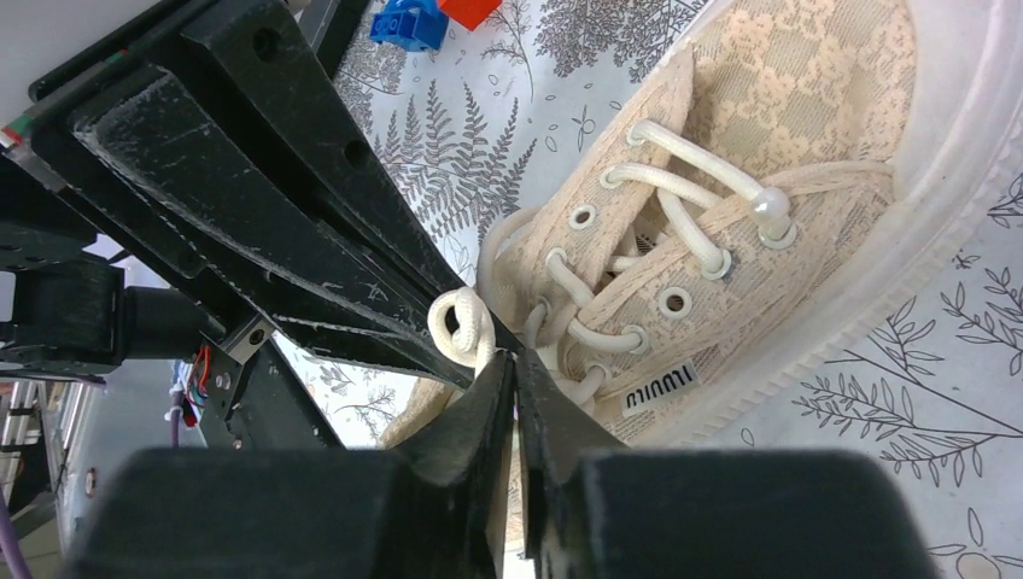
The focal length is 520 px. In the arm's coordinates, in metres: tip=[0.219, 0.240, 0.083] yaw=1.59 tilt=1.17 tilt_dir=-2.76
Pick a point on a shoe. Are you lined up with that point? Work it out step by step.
Shoe: at (794, 174)
Spot straight below the gripper: (513, 359)
Gap right in the image ≈ 0.072 m
Gap up in the image ≈ 0.044 m
Image right, in the arm's axes = (cos(yaw), sin(yaw)) = (cos(1.59), sin(1.59)) = (-0.019, 1.000)
Image up, in the arm's axes = (-sin(yaw), cos(yaw)) = (-1.000, -0.019)
Move = gap right × image right + gap up × image up = 0.072 × (-0.019, 1.000) + 0.044 × (-1.000, -0.019) = (-0.045, 0.071) m
Target = tip + move = (0.219, 0.240) + (-0.045, 0.071) = (0.174, 0.311) m
Distance to move = √((-0.045)² + 0.071²) = 0.084 m
Lined up (within 0.02 m)? 0.084 ≥ 0.02, so no
